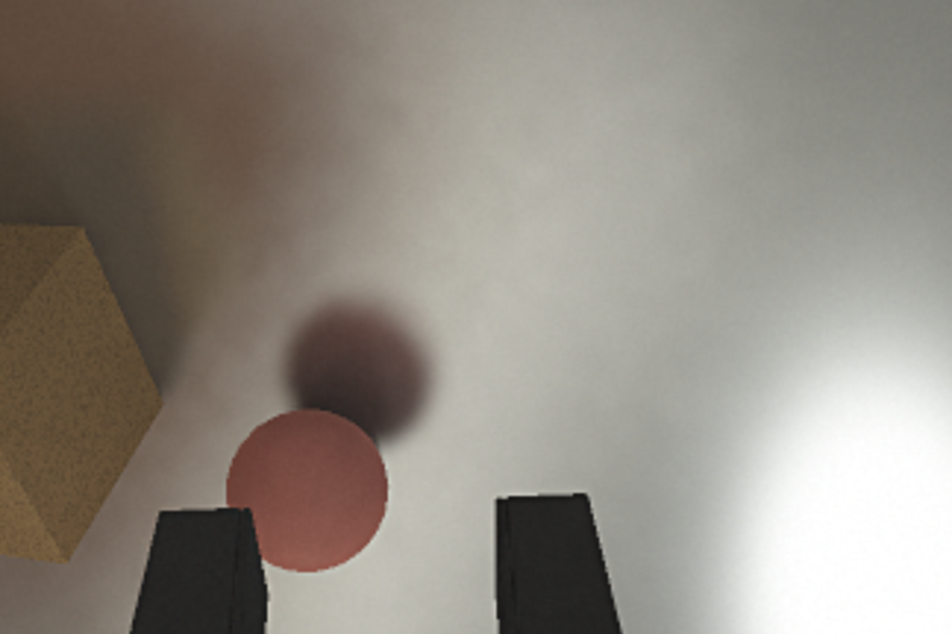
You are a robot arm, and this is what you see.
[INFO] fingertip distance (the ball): 6.6 inches.
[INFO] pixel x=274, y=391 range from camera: 13.3 inches.
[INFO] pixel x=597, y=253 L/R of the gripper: Right.
